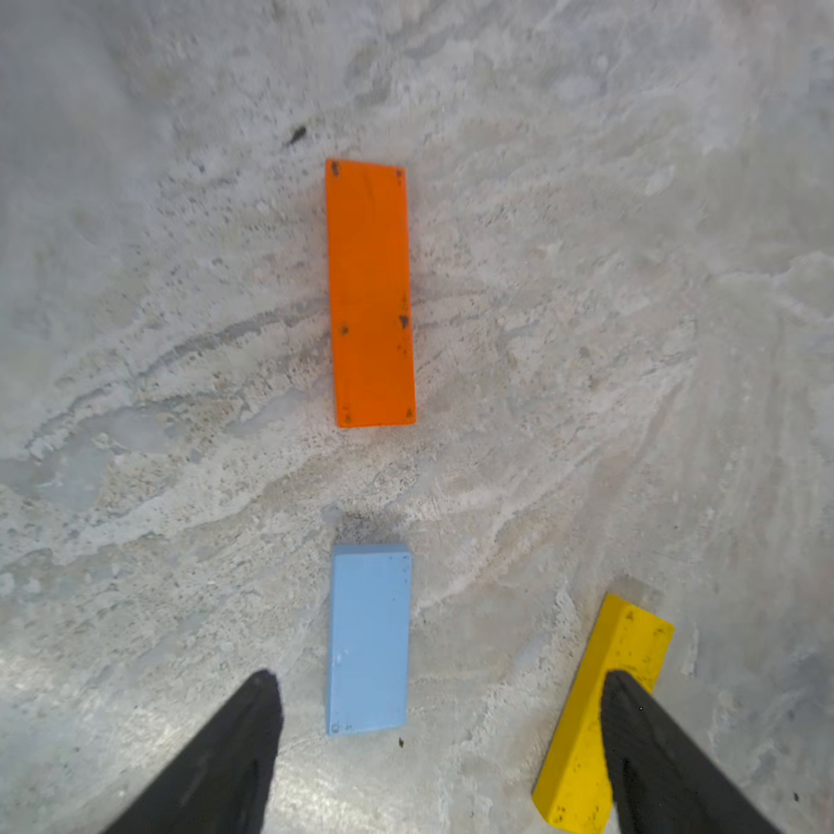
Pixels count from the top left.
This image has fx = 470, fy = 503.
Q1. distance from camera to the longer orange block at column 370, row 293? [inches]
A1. Approx. 6.6 inches.

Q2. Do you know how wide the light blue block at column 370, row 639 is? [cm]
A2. Approx. 2.9 centimetres.

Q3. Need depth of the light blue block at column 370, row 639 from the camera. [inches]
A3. Approx. 6.6 inches.

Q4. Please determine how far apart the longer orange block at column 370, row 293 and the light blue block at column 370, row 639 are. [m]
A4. Approx. 0.116 metres.

